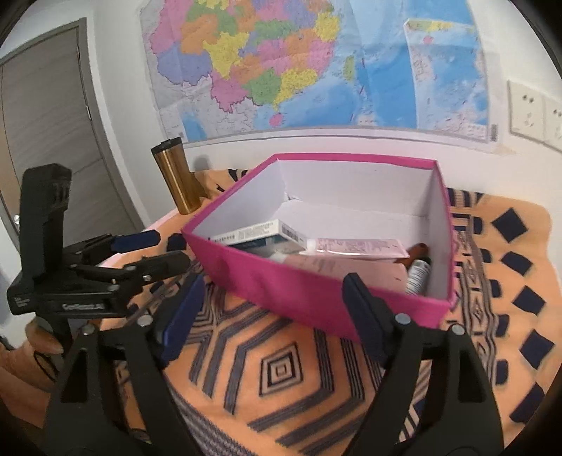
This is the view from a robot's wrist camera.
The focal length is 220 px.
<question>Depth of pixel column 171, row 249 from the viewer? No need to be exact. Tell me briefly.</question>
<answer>Close to 41 centimeters.</answer>
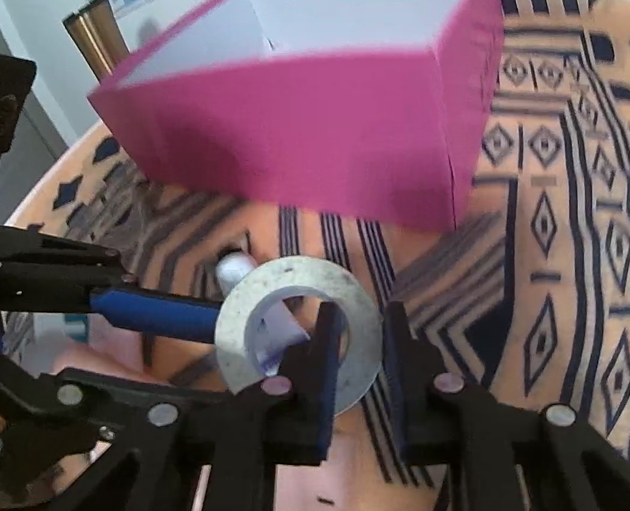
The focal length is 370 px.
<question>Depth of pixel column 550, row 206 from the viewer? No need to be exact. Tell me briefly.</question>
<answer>Close to 17 centimeters.</answer>
